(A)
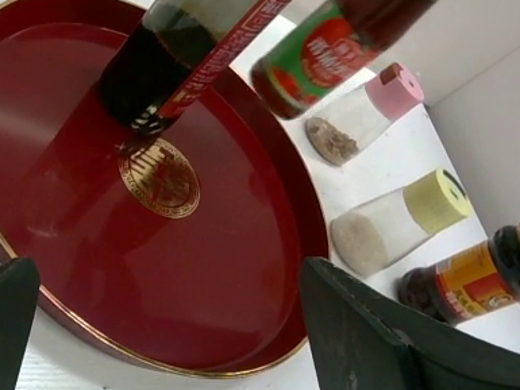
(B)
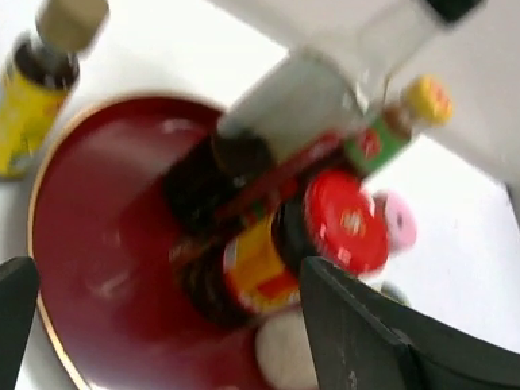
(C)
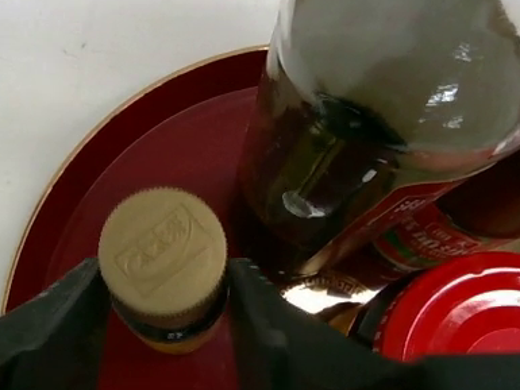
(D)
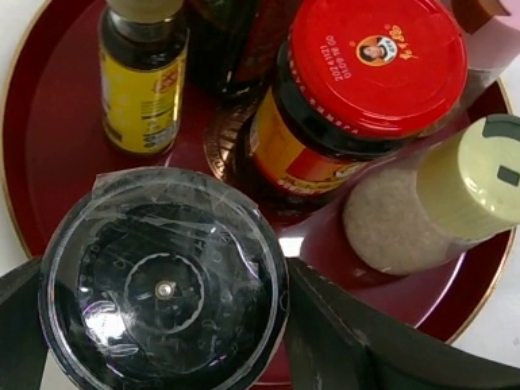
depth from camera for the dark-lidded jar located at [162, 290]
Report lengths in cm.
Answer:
12.5
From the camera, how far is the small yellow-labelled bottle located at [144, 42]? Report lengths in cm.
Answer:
20.2
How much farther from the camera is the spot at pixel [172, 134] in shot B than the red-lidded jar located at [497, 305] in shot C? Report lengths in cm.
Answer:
31.5
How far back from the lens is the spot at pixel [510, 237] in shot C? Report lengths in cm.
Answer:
20.0
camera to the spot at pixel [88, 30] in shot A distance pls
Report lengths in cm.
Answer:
39.7
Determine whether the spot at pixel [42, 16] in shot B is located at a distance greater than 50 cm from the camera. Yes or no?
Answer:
No.
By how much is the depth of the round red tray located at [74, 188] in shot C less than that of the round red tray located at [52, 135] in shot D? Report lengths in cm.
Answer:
4.2
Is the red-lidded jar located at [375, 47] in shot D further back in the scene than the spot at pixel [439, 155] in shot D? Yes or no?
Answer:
No.
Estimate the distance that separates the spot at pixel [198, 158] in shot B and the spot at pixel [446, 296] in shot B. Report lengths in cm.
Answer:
38.8
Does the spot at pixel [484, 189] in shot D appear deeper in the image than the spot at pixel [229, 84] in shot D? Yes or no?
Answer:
No.
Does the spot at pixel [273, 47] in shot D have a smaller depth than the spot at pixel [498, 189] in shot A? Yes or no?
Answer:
Yes.
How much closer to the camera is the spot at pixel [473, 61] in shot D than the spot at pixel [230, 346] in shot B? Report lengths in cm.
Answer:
11.8
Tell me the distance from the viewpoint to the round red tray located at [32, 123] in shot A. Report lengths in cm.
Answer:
31.3
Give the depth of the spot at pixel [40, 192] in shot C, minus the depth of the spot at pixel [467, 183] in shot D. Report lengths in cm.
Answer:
4.2
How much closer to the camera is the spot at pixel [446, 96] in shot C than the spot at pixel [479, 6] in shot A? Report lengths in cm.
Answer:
69.3
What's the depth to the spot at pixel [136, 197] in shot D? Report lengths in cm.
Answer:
13.2
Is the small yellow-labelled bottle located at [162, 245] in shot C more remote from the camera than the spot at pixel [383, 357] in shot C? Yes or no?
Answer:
Yes.
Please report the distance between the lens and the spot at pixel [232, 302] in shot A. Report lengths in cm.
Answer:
35.9
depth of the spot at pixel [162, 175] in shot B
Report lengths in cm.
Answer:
42.3
